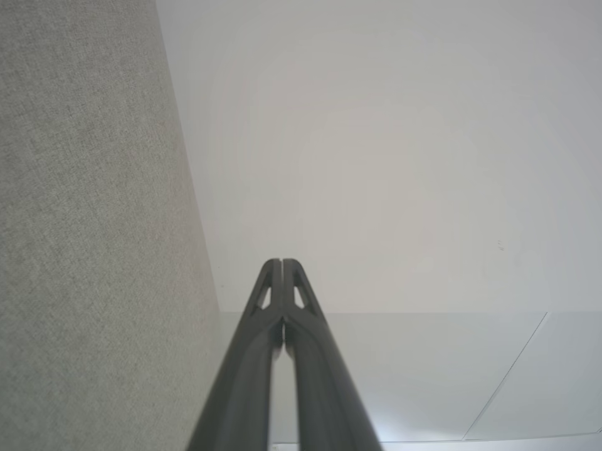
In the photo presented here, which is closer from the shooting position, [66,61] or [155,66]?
[66,61]

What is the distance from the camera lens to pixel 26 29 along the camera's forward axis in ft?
0.460

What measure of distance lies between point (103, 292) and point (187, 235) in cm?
15.9

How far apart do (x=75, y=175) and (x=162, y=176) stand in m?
0.119

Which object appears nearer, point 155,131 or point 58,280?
point 58,280

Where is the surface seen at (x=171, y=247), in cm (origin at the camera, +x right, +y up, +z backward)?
(-13.3, -2.3, -31.1)

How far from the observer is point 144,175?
0.258 meters

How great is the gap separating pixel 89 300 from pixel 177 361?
0.535ft

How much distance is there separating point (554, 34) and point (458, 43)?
0.440 feet

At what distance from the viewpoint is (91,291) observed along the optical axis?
19.1cm

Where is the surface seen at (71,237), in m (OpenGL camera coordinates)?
(-0.135, -0.007, -0.174)

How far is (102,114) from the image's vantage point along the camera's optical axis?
0.201 metres

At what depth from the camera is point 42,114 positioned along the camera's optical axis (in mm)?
152

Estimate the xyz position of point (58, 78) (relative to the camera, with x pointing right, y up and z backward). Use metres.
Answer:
(-0.138, 0.084, -0.162)

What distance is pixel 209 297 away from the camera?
47.1 centimetres

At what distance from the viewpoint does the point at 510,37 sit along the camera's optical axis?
0.415m

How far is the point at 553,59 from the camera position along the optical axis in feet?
1.412

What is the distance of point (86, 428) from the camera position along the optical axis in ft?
0.610

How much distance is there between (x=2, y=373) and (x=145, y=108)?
217 mm

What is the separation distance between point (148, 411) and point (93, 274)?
0.145 metres

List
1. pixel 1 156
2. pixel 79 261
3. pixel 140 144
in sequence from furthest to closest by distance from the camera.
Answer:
pixel 140 144
pixel 79 261
pixel 1 156

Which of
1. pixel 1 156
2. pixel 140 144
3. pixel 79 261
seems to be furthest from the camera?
pixel 140 144

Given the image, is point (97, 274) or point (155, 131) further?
point (155, 131)
